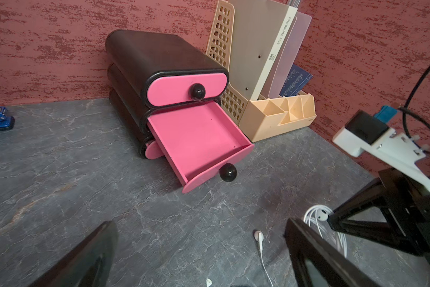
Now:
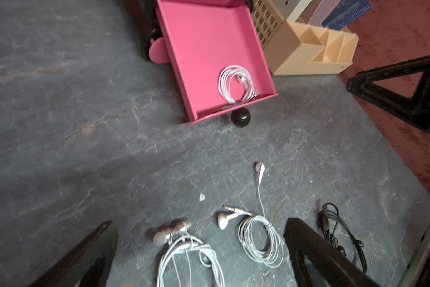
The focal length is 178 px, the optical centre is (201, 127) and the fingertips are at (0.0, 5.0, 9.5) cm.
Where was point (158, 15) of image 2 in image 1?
[150, 127]
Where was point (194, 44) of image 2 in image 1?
[180, 139]
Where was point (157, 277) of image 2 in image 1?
out of view
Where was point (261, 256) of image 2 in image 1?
out of view
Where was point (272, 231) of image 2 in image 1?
out of view
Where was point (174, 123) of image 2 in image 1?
[173, 210]
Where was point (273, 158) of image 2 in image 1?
[269, 222]
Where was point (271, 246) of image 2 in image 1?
out of view
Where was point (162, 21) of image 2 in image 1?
[153, 130]
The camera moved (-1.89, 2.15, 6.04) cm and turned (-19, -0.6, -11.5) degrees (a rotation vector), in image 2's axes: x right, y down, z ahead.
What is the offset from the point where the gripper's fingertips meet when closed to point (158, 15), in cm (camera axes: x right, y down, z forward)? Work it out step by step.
Same point in image 1: (150, 127)
Lens distortion: small, but non-square pixels can throw off triangulation
Estimated depth ≈ 23.1 cm
Right of the camera ≈ -5.6 cm
Down from the camera ≈ -13.7 cm
From the fingertips = (right, down, depth) - fingertips = (-5.6, -13.7, 23.1) - (0.0, 5.0, 9.5) = (-5.6, -18.7, 13.6) cm
If I closed now, would that point be between the fingertips? no
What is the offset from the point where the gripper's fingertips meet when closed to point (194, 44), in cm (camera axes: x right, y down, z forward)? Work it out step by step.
Same point in image 1: (180, 139)
Lens distortion: small, but non-square pixels can throw off triangulation
Estimated depth ≈ 27.5 cm
Right of the camera ≈ -1.1 cm
Down from the camera ≈ -12.0 cm
From the fingertips = (right, down, depth) - fingertips = (-1.1, -12.0, 27.5) - (0.0, 5.0, 9.5) = (-1.1, -17.0, 18.0) cm
If I closed now, would that point be between the fingertips? no
